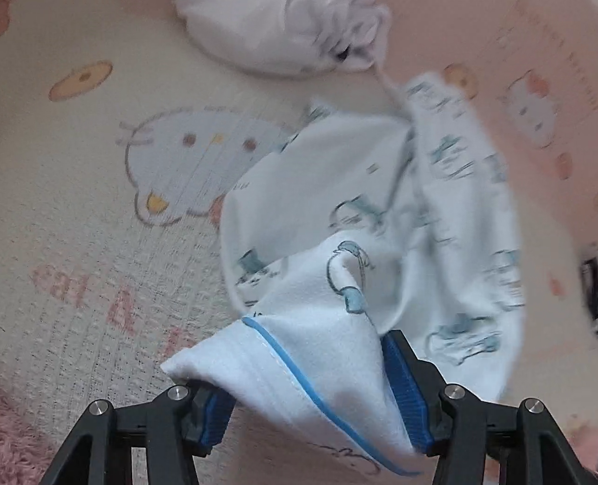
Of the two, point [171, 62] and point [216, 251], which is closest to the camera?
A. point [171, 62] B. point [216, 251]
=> B. point [216, 251]
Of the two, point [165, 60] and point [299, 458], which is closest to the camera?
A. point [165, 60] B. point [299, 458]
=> B. point [299, 458]
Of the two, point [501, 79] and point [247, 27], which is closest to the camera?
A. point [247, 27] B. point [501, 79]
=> A. point [247, 27]
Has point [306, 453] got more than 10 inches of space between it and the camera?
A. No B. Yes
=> A. No
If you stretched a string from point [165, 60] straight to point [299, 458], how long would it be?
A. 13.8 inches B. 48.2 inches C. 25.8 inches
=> A. 13.8 inches
